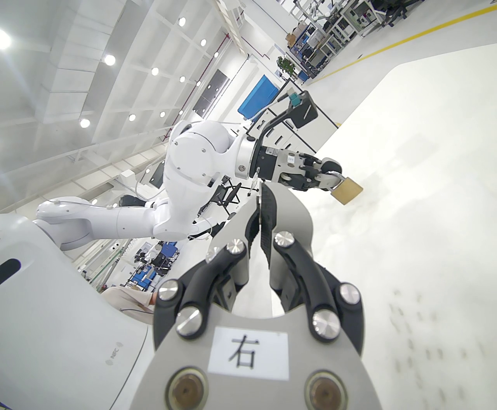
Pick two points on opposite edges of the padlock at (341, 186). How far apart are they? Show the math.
Physical size ≈ 4.0 cm
Endpoints: (333, 196), (349, 177)
Size in pixels = √((349 - 333)² + (196 - 177)²) = 25 px
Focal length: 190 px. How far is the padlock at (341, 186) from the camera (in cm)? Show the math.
Distance from the camera = focal length · physical size / size in pixels = 190 · 4.0 / 25 = 30.4 cm
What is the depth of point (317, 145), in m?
2.07
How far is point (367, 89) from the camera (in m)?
2.33
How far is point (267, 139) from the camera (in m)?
1.98
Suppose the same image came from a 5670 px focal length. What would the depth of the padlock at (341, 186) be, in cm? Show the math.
Distance from the camera = focal length · physical size / size in pixels = 5670 · 4.0 / 25 = 907.2 cm
